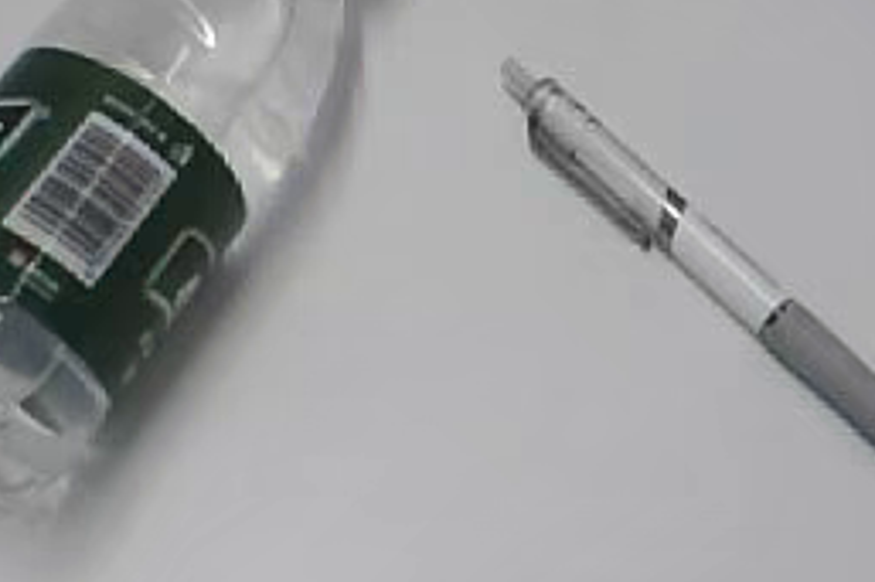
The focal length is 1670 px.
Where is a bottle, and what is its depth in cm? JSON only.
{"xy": [11, 297], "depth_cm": 31.5}
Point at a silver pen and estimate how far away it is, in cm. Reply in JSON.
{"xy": [570, 137], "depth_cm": 39.8}
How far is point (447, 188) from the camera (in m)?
0.400
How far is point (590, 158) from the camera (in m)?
0.395
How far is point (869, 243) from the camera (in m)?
0.396
